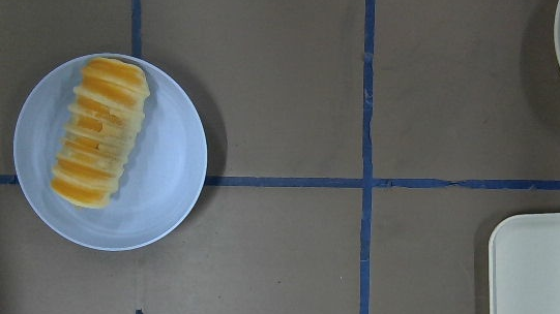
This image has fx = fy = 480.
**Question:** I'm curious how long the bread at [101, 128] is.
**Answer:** About 5.9 inches.

